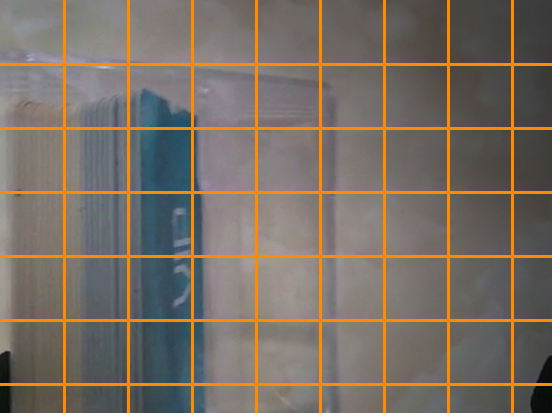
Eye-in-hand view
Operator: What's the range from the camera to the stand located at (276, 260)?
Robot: 17.2 centimetres
